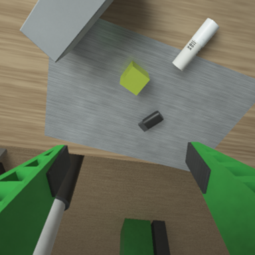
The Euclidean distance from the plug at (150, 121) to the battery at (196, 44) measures 0.143 m.
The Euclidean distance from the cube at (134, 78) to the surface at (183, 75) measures 0.090 m.
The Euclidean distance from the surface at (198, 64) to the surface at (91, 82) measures 0.179 m.
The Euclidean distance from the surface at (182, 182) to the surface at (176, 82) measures 1.855 m.
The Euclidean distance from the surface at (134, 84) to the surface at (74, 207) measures 2.419 m.
